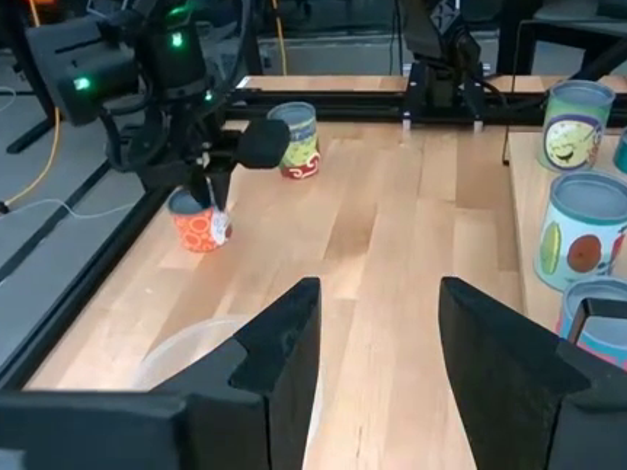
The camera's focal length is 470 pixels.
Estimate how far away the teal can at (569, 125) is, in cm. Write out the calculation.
Actual size ≈ 6.0 cm
Opposite edges: (545, 120), (603, 132)
Apparent size = √((603 - 545)² + (132 - 120)²) = 59 px
Depth = focal length · actual size / apparent size = 470 · 6.0 / 59 = 47.8 cm
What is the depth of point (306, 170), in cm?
64.7
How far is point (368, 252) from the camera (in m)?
0.531
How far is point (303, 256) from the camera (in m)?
0.535
